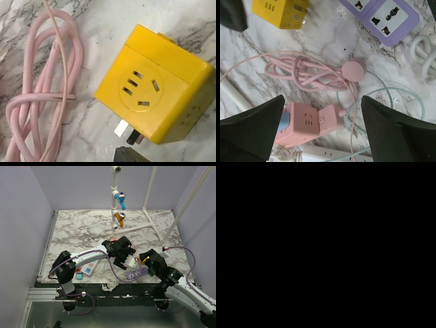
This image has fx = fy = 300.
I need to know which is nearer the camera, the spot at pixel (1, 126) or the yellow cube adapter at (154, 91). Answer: The yellow cube adapter at (154, 91), it seems.
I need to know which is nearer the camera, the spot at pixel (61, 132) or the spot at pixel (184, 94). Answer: The spot at pixel (184, 94), it seems.
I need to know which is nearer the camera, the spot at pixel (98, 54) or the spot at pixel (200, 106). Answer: The spot at pixel (200, 106), it seems.
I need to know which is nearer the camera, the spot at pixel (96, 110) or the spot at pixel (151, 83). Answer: The spot at pixel (151, 83), it seems.
